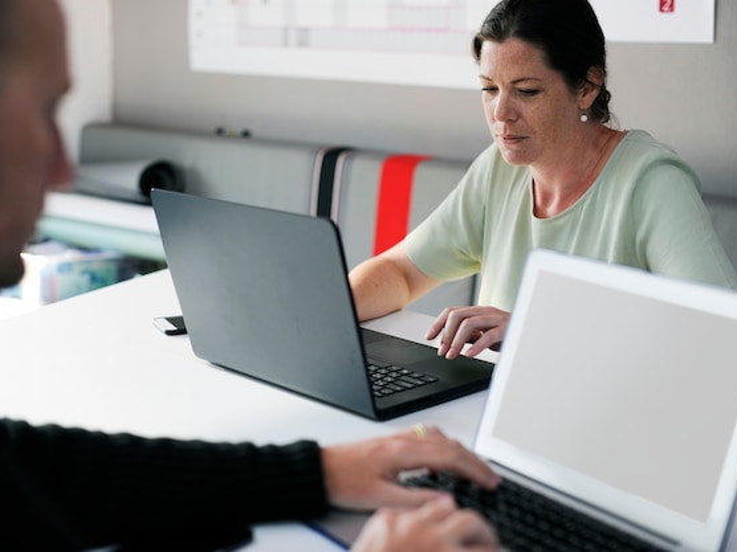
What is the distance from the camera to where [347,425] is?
4.16ft

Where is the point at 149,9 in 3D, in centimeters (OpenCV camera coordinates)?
(-75, -91, 345)

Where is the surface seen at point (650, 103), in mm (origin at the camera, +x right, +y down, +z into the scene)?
(684, -418, 2458)

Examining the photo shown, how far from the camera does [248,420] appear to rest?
1.29 metres

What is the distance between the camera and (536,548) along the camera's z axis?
0.93 m

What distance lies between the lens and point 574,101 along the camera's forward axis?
185 centimetres

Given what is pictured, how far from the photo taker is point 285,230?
1.25 metres

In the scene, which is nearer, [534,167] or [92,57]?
[534,167]

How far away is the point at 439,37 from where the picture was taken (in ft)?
9.15

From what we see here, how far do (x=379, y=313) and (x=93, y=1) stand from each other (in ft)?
7.28

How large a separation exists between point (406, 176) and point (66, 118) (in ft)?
4.63

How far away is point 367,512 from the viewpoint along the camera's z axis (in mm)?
1021

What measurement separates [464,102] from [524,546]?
199 cm

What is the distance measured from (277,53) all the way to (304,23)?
0.46ft

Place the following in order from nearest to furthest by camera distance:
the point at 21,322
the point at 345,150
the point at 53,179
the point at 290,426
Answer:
the point at 53,179, the point at 290,426, the point at 21,322, the point at 345,150

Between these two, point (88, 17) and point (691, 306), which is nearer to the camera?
point (691, 306)

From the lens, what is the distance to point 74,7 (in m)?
3.43

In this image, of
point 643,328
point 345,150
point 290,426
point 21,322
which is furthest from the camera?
point 345,150

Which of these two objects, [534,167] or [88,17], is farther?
[88,17]

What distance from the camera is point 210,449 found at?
107 centimetres

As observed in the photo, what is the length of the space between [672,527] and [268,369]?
0.61 meters

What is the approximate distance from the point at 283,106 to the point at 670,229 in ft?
5.81

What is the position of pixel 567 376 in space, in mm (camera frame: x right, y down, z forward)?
(213, 108, 1080)
